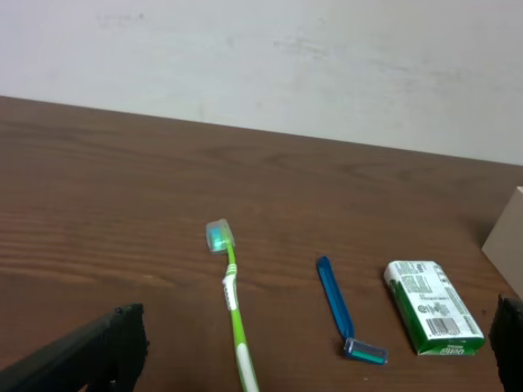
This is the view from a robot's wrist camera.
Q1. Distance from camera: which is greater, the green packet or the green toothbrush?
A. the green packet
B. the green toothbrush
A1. B. the green toothbrush

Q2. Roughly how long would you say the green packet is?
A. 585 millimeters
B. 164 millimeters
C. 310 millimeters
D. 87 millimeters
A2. D. 87 millimeters

